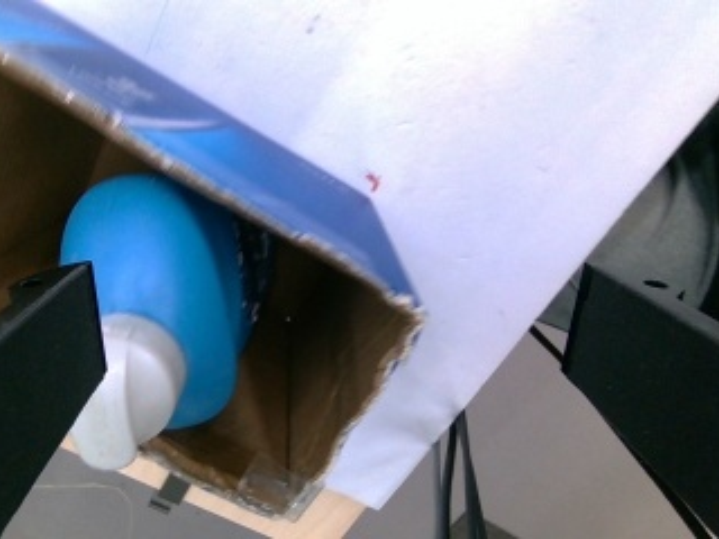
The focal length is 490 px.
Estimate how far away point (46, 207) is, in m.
0.241
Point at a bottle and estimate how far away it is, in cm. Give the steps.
Location: (151, 304)
Edge pixels: (151, 175), (164, 429)
Span in the image = sqrt((164 - 151)^2 + (429 - 175)^2) = 254 px
Actual span ≈ 7.5 cm
Depth = focal length * actual span / span in the image = 490 * 7.5 / 254 = 14.5 cm
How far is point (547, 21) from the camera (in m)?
0.266
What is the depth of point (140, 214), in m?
0.143
